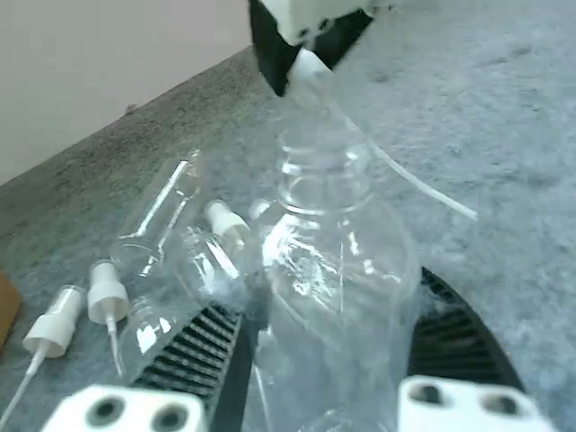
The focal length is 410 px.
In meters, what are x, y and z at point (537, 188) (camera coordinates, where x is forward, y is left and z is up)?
(0.259, -0.159, 0.017)

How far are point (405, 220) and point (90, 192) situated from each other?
10.67 inches

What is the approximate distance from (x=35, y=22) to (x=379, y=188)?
1.147ft

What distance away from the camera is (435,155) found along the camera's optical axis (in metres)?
0.303

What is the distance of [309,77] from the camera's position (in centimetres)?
19.1

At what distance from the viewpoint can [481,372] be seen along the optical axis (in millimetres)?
82

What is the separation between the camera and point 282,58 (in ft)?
0.594

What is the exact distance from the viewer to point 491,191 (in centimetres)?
26.6

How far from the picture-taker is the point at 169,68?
0.482 meters

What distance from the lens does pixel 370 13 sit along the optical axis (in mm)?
198

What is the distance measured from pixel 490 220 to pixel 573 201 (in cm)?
5.1

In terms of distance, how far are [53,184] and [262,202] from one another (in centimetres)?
21.6

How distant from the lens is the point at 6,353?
0.825ft

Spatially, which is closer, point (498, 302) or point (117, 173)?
point (498, 302)

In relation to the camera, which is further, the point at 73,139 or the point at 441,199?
the point at 73,139

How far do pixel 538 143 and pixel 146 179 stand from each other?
31.1 centimetres

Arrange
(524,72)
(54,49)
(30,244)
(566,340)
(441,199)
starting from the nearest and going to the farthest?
(566,340), (441,199), (30,244), (524,72), (54,49)

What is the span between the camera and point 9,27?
0.363m

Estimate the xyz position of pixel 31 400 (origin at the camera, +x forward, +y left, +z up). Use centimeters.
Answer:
(22.4, 14.2, -10.3)

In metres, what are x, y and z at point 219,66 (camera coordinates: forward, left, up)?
(0.504, 0.085, 0.184)

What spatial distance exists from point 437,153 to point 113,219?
0.845 ft

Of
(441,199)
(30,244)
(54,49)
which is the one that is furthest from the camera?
(54,49)

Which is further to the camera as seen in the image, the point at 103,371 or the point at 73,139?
the point at 73,139
